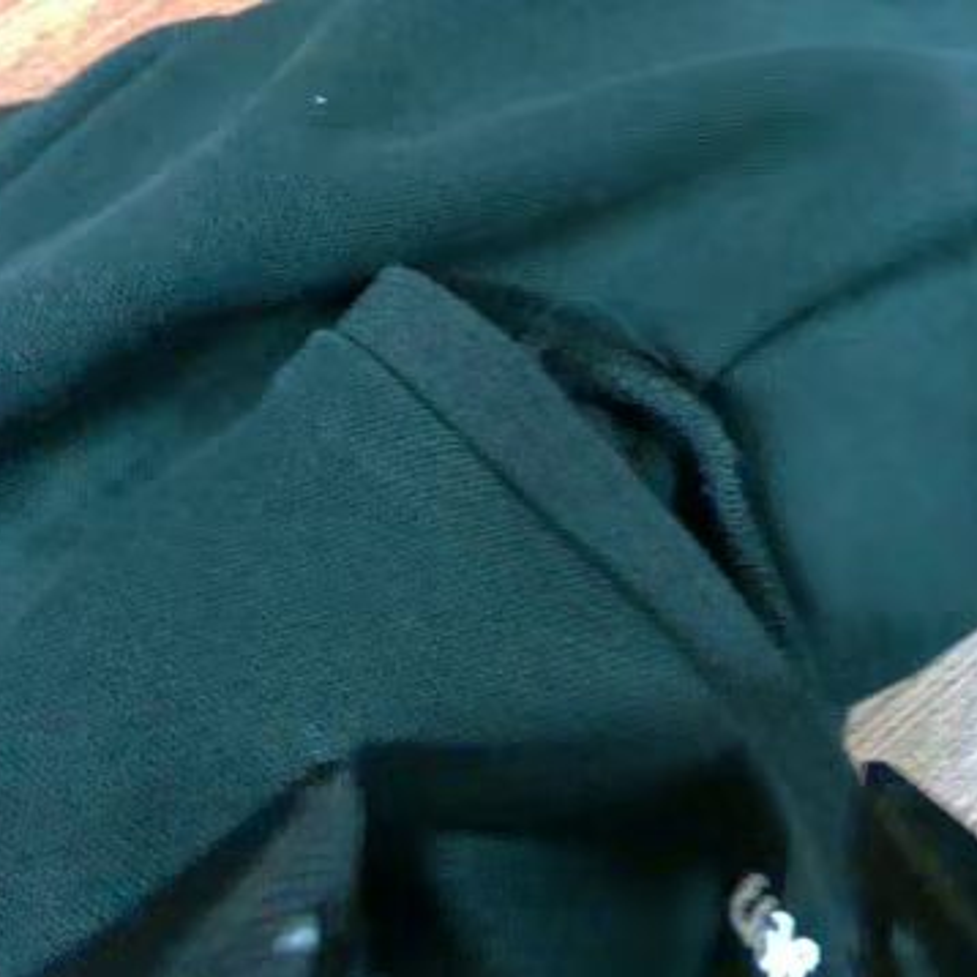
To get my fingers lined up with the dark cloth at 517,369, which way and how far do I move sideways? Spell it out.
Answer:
Left: one centimetre
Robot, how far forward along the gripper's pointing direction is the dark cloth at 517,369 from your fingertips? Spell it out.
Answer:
Three centimetres
